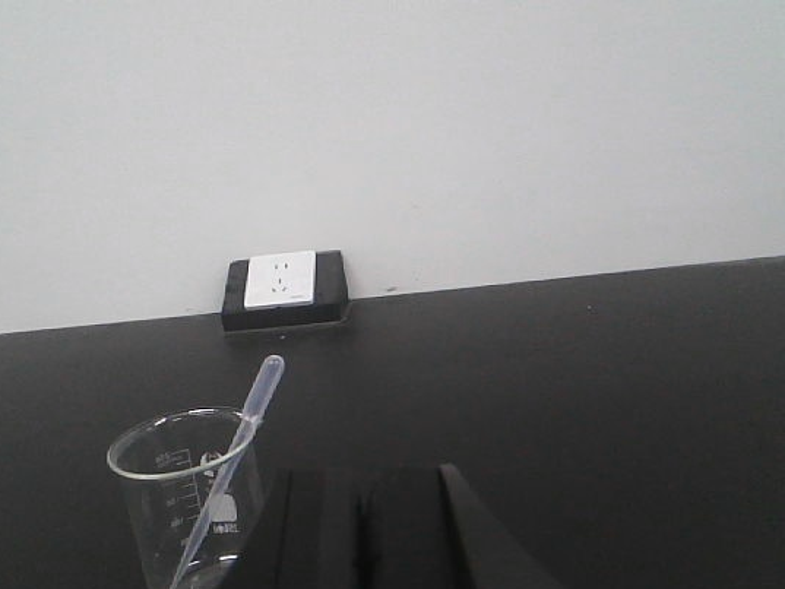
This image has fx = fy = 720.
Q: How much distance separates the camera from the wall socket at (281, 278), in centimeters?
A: The wall socket at (281, 278) lies at roughly 87.3 centimeters from the camera.
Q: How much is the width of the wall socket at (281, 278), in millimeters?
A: The estimated width of the wall socket at (281, 278) is 86 millimeters.
